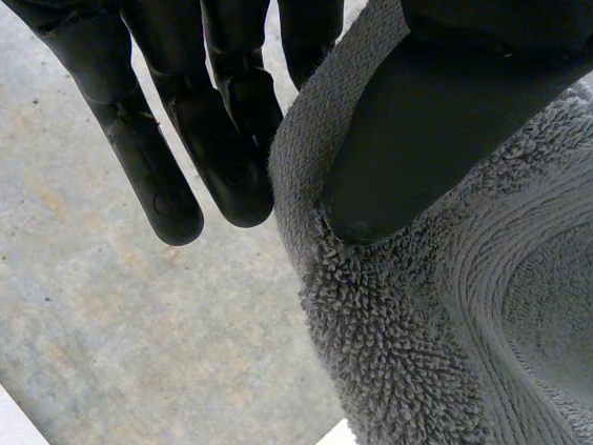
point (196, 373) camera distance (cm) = 68
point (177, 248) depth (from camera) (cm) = 69
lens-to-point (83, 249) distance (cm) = 67
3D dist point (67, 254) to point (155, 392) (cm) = 27
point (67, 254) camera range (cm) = 66
